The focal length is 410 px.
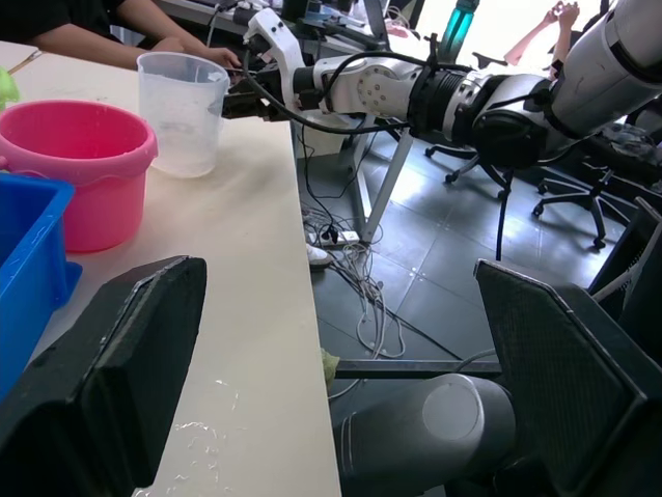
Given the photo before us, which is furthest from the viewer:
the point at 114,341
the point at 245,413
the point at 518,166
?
the point at 518,166

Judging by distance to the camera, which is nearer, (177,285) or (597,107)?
(177,285)

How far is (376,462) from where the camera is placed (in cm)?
41.6

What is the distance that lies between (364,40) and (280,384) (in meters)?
1.12

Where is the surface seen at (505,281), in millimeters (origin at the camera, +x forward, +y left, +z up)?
(88, -37, -7)

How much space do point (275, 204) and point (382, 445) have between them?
0.905ft

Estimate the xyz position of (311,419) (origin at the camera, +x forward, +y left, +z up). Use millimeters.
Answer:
(269, 13, -113)

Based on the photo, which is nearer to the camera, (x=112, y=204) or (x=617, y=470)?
(x=617, y=470)

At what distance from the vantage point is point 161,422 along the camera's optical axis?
2.84 inches

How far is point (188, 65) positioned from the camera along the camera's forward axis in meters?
0.43

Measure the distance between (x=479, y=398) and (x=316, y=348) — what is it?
6.31 inches

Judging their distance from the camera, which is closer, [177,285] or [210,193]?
[177,285]

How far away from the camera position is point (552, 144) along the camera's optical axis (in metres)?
0.34

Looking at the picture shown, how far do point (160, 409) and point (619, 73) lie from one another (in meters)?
0.34

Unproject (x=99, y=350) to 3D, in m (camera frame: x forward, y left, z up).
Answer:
(0.059, 0.034, -0.015)

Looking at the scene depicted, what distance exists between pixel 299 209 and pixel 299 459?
10.71 inches

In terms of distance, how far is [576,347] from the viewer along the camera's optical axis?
2.60 inches

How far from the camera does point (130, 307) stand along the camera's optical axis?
6.7 cm

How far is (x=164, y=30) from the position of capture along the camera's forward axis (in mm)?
953

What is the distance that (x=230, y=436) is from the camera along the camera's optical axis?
24.7 cm

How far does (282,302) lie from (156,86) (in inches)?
9.51

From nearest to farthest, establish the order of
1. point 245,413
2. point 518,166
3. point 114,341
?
point 114,341
point 245,413
point 518,166

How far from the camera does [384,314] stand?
1360 millimetres
